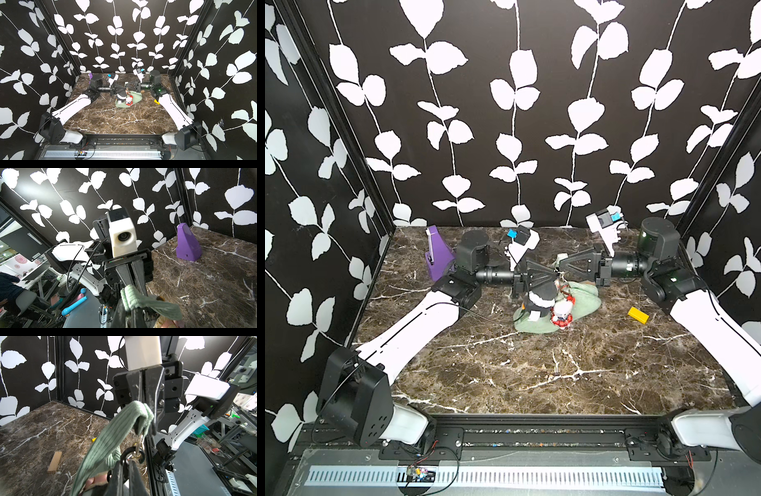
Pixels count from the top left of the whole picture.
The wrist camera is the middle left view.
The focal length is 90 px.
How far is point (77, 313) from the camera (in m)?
0.700
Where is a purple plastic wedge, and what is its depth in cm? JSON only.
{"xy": [188, 245], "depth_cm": 46.7}
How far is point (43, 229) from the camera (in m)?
0.647
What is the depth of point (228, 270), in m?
0.385
